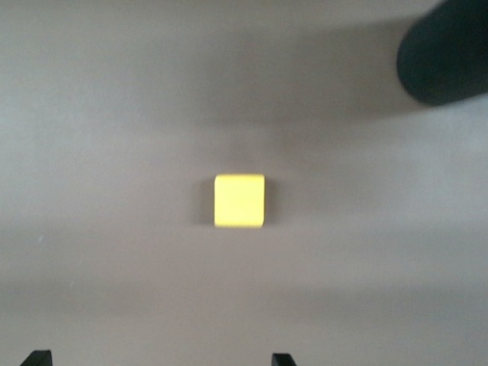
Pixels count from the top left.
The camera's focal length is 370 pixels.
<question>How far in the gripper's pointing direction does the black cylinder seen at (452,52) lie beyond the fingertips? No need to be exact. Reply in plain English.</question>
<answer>Approximately 131 millimeters.</answer>
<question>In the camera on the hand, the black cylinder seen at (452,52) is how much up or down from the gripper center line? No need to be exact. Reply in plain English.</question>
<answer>176 millimeters up in the wrist view.</answer>
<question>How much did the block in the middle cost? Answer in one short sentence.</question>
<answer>The photo can't show what the block cost.</answer>
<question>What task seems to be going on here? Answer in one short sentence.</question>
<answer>A gripper seems to be positioned to pick up a small yellow block from a flat surface.</answer>
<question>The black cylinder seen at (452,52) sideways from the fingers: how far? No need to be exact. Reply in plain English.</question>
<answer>Close to 208 millimeters right.</answer>
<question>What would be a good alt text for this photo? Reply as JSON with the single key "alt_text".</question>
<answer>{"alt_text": "A small yellow block on a plain grey surface, with a dark rounded object at the upper right and two dark gripper tips at the bottom edge."}</answer>
